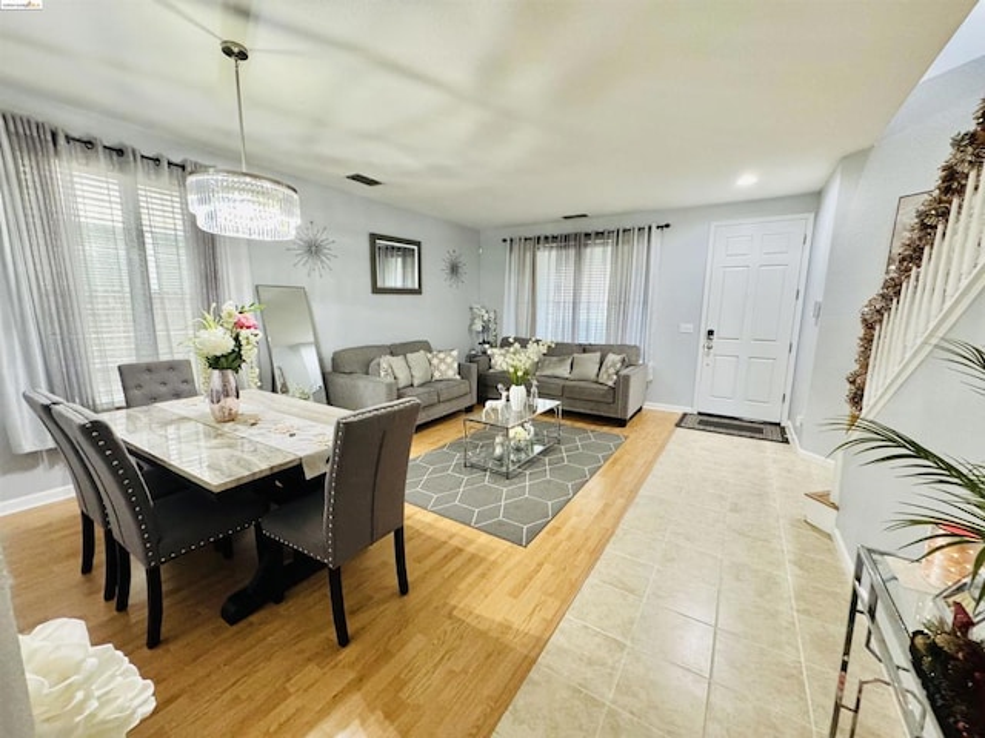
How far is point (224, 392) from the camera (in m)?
2.100
